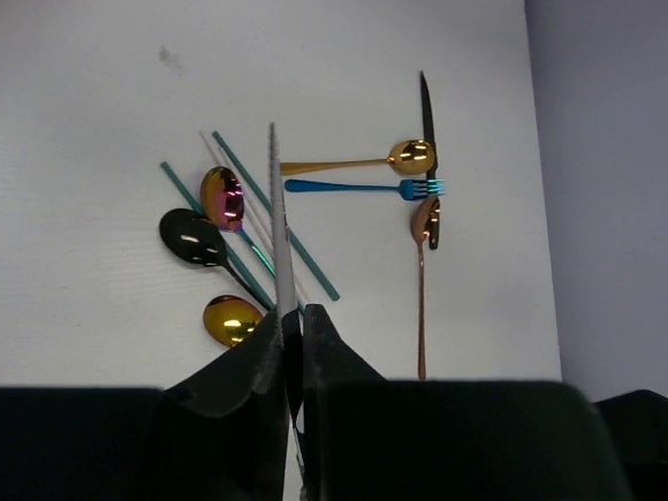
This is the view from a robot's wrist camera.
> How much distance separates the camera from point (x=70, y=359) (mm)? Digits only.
280
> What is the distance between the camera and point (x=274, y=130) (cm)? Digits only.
39.5
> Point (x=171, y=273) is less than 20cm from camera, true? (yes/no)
No.
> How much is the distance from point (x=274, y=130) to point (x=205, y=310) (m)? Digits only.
0.166
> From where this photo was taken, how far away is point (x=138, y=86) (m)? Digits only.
0.325
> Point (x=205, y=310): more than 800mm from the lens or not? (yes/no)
No.
